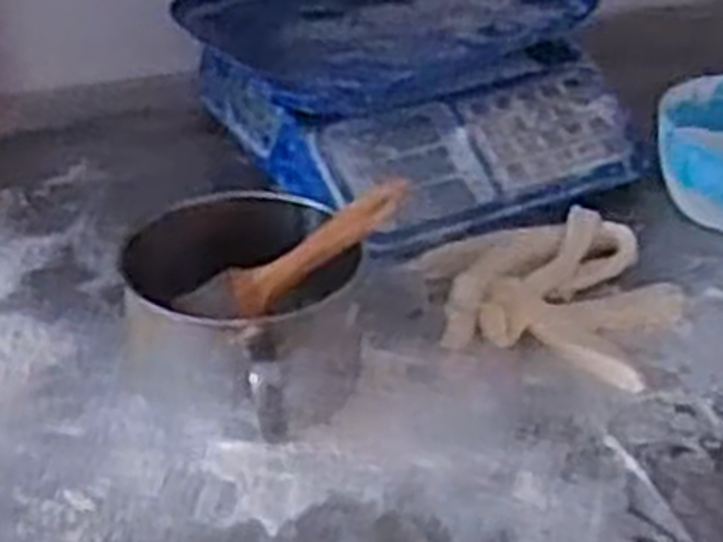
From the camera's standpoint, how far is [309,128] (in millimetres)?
922

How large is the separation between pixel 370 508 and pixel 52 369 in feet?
0.770

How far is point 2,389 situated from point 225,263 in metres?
0.156

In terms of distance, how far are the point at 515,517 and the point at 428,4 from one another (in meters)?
0.482

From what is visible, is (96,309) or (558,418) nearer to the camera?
(558,418)

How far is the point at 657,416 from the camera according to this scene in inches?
29.56

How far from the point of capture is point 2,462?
2.378 ft

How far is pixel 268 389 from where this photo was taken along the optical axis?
0.669 metres

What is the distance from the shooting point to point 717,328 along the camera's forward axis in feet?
2.696

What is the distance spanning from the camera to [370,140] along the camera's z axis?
91.4cm

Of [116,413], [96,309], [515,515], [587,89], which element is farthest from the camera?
[587,89]

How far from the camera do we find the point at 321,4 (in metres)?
1.023

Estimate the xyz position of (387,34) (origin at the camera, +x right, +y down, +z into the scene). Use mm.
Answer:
(21, -186, 986)

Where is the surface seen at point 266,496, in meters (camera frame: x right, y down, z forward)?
(-0.052, 0.124, 0.701)

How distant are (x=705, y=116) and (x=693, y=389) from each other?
11.58 inches

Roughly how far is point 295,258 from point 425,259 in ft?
0.450

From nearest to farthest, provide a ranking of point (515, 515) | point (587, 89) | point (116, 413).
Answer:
point (515, 515) → point (116, 413) → point (587, 89)

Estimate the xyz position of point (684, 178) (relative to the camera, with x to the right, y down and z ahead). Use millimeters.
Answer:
(235, -67, 907)

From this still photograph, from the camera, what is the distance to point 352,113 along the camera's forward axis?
36.41 inches

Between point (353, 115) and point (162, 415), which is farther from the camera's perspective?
point (353, 115)

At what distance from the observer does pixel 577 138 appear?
3.129 ft

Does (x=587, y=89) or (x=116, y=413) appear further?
(x=587, y=89)

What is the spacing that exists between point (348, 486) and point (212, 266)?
6.76 inches
